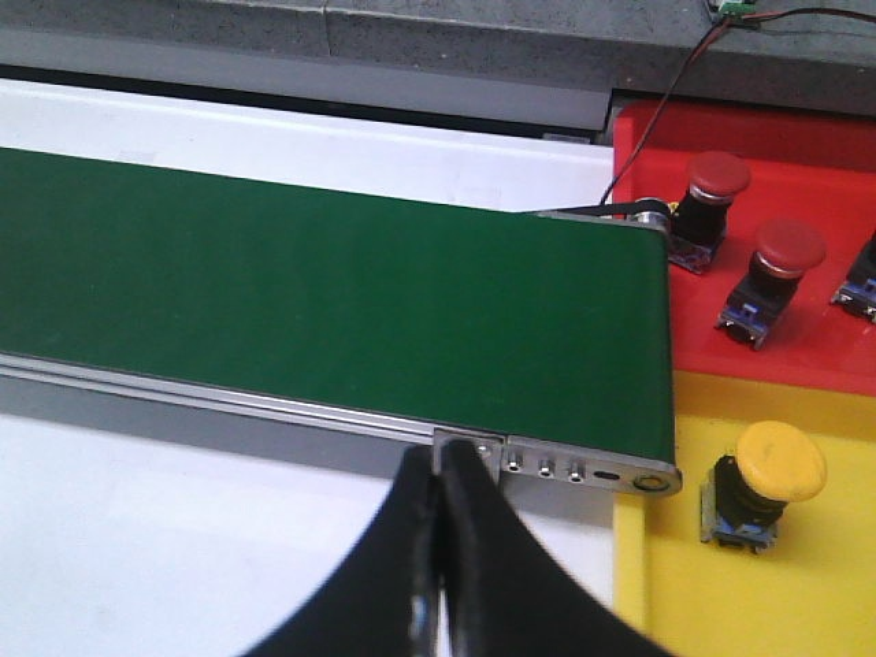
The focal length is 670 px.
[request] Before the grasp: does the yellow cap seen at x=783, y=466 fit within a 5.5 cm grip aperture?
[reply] yes
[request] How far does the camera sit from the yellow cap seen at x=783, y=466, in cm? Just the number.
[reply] 29.1
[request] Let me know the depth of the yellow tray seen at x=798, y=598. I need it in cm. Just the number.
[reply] 32.6
